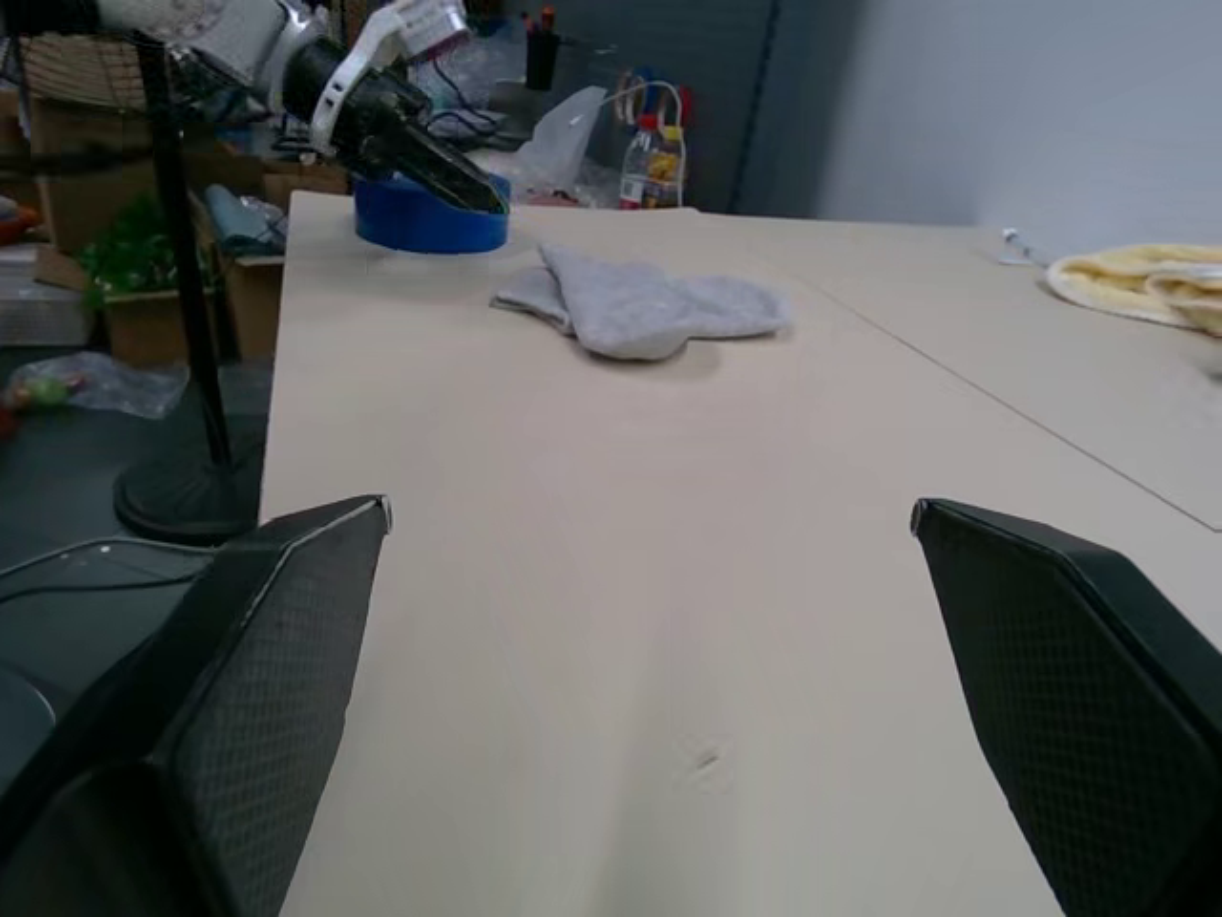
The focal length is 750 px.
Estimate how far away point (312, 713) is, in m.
0.075
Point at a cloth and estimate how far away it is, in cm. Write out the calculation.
Position in the image: (625, 310)
Opposite edges: (505, 287), (760, 334)
Span in pixels = sqrt((760 - 505)^2 + (334 - 287)^2) = 259 px
Physical span: about 16.2 cm
Distance from the camera = focal length * physical span / span in pixels = 750 * 16.2 / 259 = 46.9 cm
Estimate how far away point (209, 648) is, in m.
0.060
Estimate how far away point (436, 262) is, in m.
0.509
